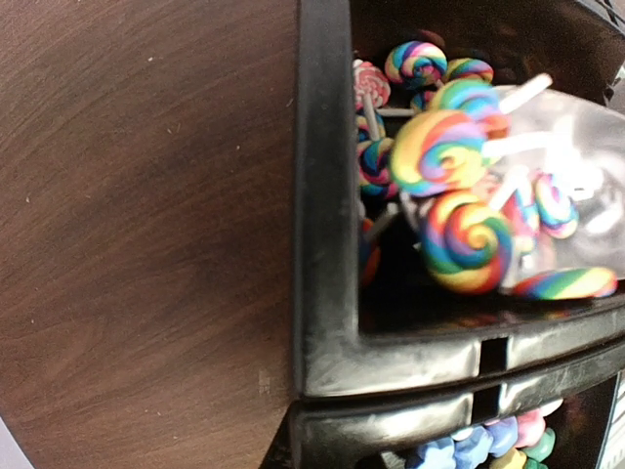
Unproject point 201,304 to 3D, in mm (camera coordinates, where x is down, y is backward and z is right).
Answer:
(35, -180, -69)

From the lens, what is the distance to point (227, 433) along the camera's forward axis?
0.603 feet

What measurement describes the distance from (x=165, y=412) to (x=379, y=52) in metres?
0.236

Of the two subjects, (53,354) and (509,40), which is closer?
(509,40)

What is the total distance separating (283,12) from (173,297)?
193 millimetres

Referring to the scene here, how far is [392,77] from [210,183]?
0.113m

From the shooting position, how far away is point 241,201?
0.590 feet

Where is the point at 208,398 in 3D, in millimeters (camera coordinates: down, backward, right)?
(96, -182, -70)

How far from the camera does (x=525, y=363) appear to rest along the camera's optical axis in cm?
5.2

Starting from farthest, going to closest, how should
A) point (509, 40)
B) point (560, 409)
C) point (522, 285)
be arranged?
1. point (560, 409)
2. point (509, 40)
3. point (522, 285)

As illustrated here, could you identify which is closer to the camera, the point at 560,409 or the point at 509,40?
the point at 509,40

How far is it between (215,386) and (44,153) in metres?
0.197

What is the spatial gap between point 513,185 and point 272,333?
0.149 metres

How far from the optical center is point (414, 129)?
0.072m

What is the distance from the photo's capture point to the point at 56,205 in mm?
169

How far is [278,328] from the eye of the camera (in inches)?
7.25

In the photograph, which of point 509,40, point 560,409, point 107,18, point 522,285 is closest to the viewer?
point 522,285

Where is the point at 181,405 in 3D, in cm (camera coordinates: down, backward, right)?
(10.3, -18.1, -8.9)

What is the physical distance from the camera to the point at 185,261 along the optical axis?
178 millimetres

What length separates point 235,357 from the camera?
183mm

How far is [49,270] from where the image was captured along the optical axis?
0.170 meters

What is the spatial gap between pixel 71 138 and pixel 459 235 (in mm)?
231

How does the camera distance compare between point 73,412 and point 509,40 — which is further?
point 73,412
